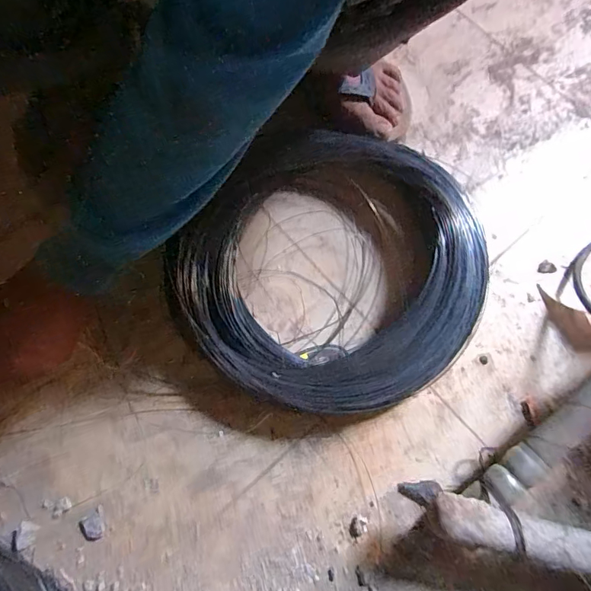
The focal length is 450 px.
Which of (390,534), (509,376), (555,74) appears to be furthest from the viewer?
(555,74)

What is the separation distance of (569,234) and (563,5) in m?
0.344

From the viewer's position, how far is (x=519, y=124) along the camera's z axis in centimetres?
55.9

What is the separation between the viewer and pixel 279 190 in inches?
21.04

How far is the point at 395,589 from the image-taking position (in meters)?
0.415

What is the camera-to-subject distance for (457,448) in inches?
17.67

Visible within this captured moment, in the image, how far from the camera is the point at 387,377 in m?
0.427

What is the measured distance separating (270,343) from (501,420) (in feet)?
0.811

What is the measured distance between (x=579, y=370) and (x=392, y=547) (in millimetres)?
263

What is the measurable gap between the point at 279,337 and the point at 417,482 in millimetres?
198

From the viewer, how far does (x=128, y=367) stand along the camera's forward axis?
471 millimetres

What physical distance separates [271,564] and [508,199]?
1.534 feet

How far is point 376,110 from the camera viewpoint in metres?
0.533

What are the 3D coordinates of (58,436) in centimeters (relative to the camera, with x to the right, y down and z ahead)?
(-23.9, 14.2, 45.7)

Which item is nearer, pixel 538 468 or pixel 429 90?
pixel 538 468

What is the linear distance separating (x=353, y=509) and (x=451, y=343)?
0.186 meters

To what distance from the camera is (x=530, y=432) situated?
451 mm

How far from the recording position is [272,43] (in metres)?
0.280

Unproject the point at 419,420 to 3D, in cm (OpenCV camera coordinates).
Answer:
(12.6, 12.8, 46.0)

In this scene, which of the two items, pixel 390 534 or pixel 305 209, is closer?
pixel 390 534

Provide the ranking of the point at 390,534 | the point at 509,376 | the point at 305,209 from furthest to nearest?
the point at 305,209 → the point at 509,376 → the point at 390,534

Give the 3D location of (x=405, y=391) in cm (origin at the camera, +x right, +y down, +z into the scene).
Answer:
(10.3, 9.0, 42.2)
